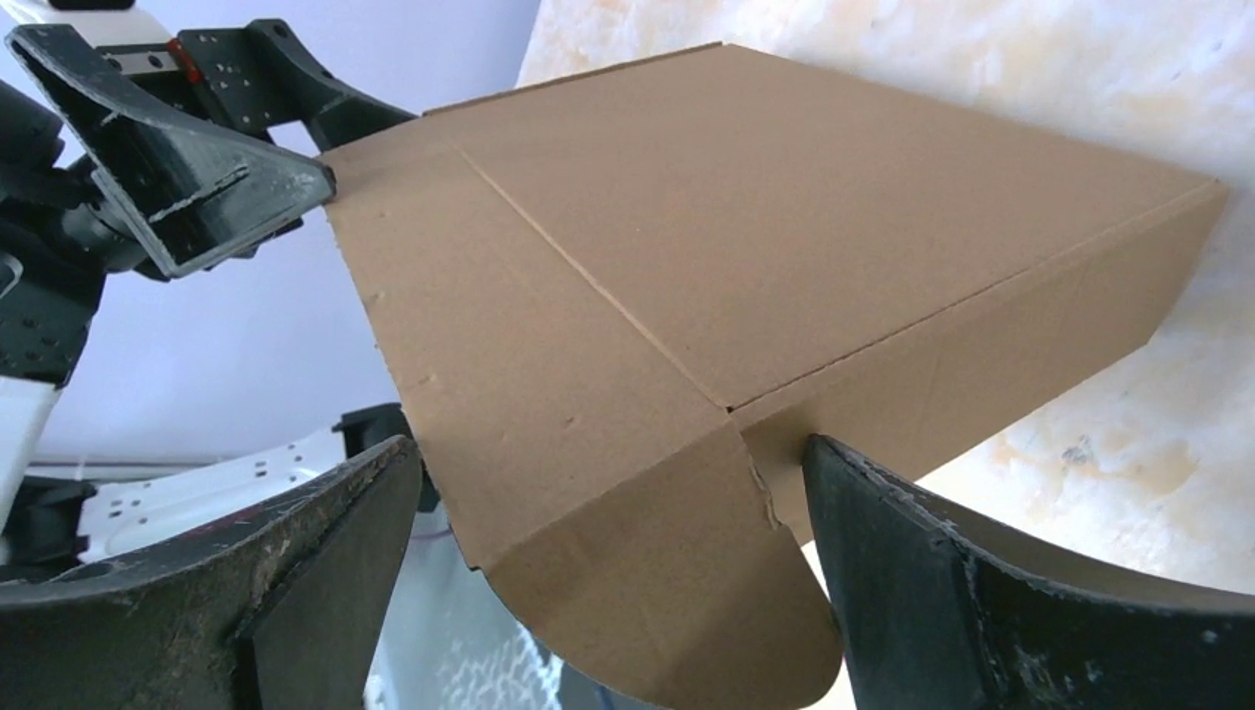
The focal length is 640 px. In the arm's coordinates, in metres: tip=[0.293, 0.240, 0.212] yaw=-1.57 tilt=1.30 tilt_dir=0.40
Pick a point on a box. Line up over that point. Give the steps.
Box: pixel (708, 252)
Where the gripper would land: (610, 447)
Gap right in the picture ≈ -0.003 m
Gap up in the picture ≈ 0.058 m
Picture right, in the arm's axes = (cos(yaw), sin(yaw)) = (cos(-1.57), sin(-1.57)) = (0.001, -1.000)
Picture up, in the arm's axes = (-sin(yaw), cos(yaw)) = (1.000, 0.001)
Move = gap right · picture right + gap up · picture up = -0.003 · (0.001, -1.000) + 0.058 · (1.000, 0.001) = (0.058, 0.003) m
Goal = tip + move = (0.293, 0.240) + (0.058, 0.003) = (0.351, 0.243) m
Length of the move = √(0.058² + 0.003²) = 0.058 m
Already lined up (within 0.02 m)? 0.058 ≥ 0.02, so no
